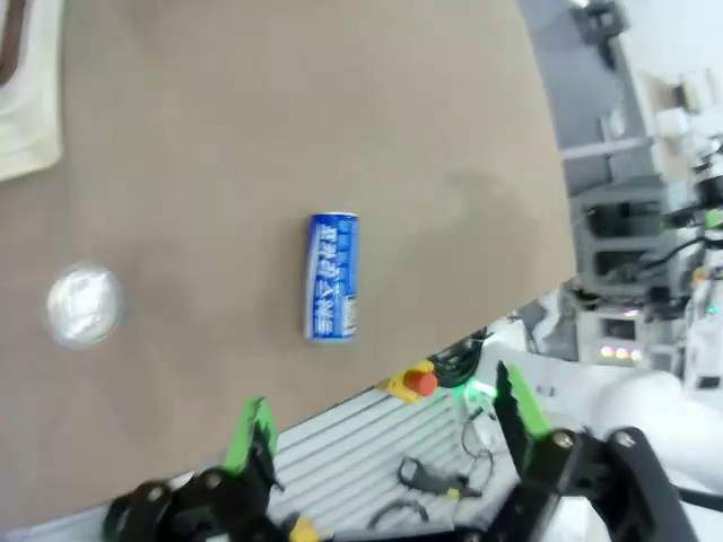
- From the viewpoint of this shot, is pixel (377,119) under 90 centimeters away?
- Yes
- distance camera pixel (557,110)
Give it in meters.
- 2.311 meters
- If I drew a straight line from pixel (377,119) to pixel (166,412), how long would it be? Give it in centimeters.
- 42.7 centimeters
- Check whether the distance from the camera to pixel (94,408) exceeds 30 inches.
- No
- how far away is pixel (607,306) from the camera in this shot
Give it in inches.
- 91.0 inches
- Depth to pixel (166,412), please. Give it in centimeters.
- 37.1 centimeters
